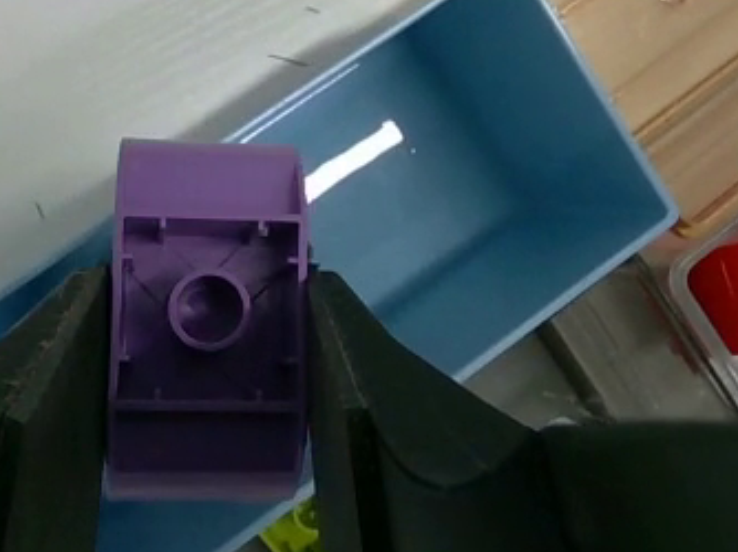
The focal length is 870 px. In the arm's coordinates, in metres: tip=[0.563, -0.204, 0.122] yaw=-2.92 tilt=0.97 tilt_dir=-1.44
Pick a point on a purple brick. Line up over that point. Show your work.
Purple brick: at (208, 217)
Where the gripper would land: (210, 287)
Error right in the picture ≈ -0.001 m
Error up in the picture ≈ 0.012 m
Picture right, in the arm's axes = (cos(yaw), sin(yaw)) = (cos(-2.92), sin(-2.92)) = (-0.976, -0.220)
Picture up, in the arm's axes = (-sin(yaw), cos(yaw)) = (0.220, -0.976)
Move = error right × picture right + error up × picture up = -0.001 × (-0.976, -0.220) + 0.012 × (0.220, -0.976) = (0.004, -0.011) m
Goal = tip + move = (0.563, -0.204) + (0.004, -0.011) = (0.567, -0.215) m
Distance to move = √(0.004² + (-0.011)²) = 0.012 m
Lined up before the move (within 0.02 m)? 0.012 < 0.02, so yes
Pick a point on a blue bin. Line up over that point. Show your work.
Blue bin: at (478, 184)
Where the gripper would land: (210, 287)
Error right in the picture ≈ 0.090 m
Error up in the picture ≈ 0.026 m
Picture right, in the arm's axes = (cos(yaw), sin(yaw)) = (cos(-2.92), sin(-2.92)) = (-0.976, -0.220)
Picture up, in the arm's axes = (-sin(yaw), cos(yaw)) = (0.220, -0.976)
Move = error right × picture right + error up × picture up = 0.090 × (-0.976, -0.220) + 0.026 × (0.220, -0.976) = (-0.082, -0.045) m
Goal = tip + move = (0.563, -0.204) + (-0.082, -0.045) = (0.481, -0.249) m
Distance to move = √((-0.082)² + (-0.045)²) = 0.094 m
Lined up before the move (within 0.02 m)? 0.094 ≥ 0.02, so no
